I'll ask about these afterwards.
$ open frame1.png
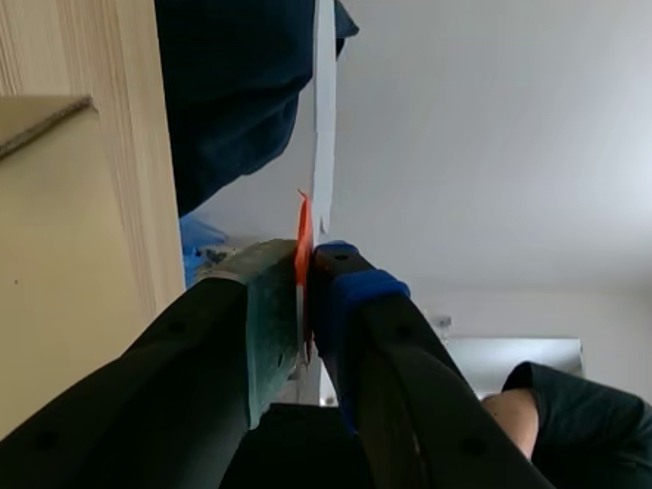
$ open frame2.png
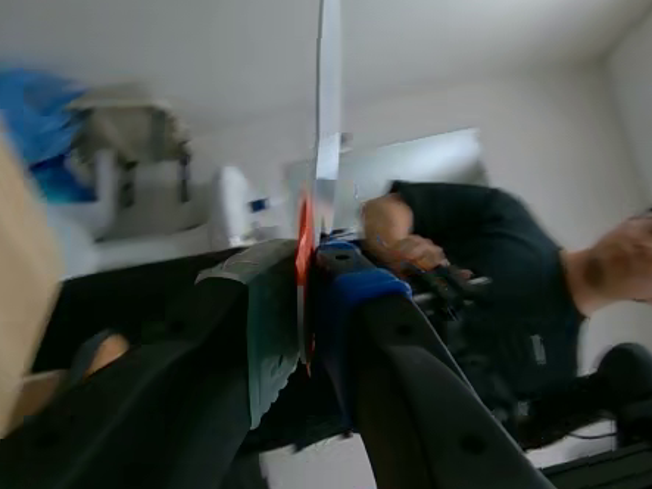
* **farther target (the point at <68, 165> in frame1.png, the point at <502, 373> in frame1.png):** the point at <502, 373> in frame1.png
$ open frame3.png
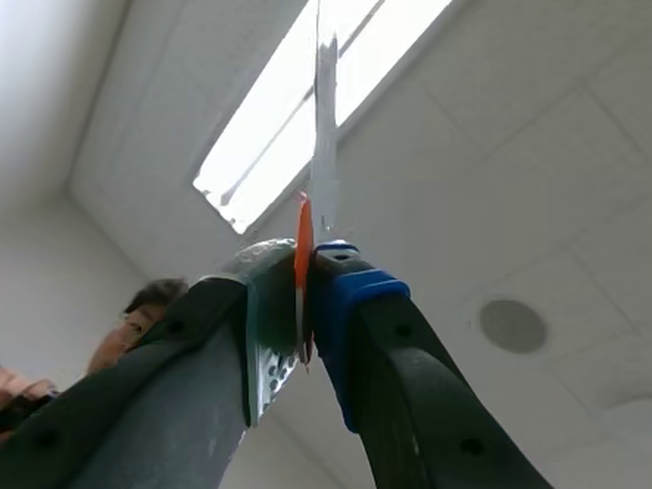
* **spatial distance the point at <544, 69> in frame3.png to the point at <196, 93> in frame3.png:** 1.00 m
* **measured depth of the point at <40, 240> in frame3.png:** 2.33 m
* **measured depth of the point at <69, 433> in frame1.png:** 0.07 m
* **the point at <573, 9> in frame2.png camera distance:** 1.97 m
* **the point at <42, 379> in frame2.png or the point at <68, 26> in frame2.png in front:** the point at <42, 379> in frame2.png
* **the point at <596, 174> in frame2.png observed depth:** 2.41 m
